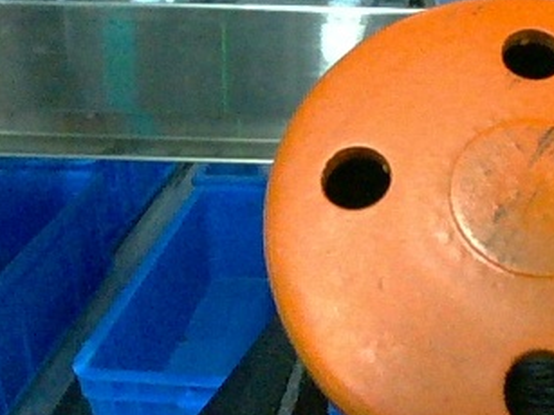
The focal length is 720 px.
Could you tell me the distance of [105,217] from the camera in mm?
1178

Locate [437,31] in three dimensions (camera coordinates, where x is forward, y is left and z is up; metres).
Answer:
(0.067, -0.015, 0.017)

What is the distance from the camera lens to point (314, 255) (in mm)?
67

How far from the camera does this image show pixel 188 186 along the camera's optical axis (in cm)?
137.0

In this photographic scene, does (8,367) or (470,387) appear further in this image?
(8,367)

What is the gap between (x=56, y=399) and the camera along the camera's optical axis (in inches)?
36.47

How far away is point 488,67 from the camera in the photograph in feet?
0.21

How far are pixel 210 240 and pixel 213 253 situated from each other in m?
0.03

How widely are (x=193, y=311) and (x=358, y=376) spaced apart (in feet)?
3.32

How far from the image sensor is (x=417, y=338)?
2.50 inches

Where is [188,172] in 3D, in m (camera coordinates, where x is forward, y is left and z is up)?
(1.401, 0.160, 0.068)

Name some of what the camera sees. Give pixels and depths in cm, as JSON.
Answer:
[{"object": "orange cap", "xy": [538, 239], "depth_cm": 6.1}]

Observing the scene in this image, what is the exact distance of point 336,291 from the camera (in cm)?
6.6

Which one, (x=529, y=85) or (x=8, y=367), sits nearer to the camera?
(x=529, y=85)

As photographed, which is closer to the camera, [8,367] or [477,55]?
[477,55]

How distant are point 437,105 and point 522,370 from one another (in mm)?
25

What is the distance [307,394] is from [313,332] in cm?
1.3

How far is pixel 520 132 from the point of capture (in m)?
0.06
